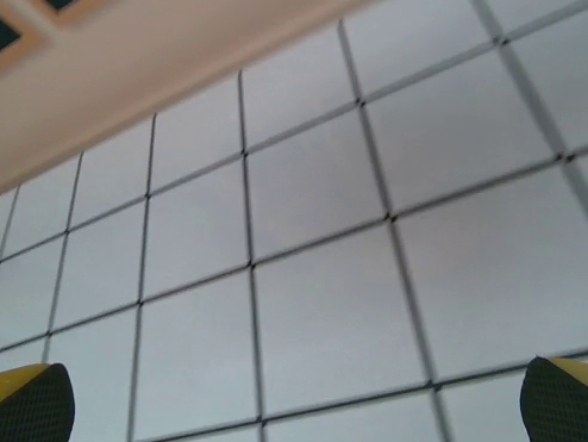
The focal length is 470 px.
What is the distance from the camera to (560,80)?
0.278 m

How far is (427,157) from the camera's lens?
296 millimetres

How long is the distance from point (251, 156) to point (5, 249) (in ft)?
0.983

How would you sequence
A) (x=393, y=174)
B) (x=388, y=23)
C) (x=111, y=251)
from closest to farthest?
(x=393, y=174) < (x=388, y=23) < (x=111, y=251)

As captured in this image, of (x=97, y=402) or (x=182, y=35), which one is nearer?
(x=97, y=402)

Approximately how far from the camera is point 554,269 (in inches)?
9.25

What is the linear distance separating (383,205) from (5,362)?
1.141 ft

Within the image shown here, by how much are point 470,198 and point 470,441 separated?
5.04 inches

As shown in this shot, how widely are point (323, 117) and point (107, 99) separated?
25.2cm

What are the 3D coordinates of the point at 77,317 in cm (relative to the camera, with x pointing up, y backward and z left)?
(-7.9, -38.2, 17.7)

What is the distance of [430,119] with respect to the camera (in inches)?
12.14

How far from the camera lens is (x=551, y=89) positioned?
0.278 meters

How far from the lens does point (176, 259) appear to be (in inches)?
14.12

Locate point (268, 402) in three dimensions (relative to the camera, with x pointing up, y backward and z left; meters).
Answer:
(-0.105, -0.274, 0.015)

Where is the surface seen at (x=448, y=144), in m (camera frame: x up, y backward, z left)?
(0.048, -0.294, -0.096)

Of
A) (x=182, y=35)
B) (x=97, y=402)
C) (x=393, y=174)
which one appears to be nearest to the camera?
(x=393, y=174)

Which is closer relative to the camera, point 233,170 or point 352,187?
point 352,187

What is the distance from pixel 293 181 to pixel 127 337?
16.8cm

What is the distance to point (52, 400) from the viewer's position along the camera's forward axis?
8.7 cm

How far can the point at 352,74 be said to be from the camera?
14.12 inches

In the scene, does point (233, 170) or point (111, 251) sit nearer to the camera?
point (233, 170)

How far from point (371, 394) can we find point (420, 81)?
0.208 metres

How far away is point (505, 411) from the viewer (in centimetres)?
21.8
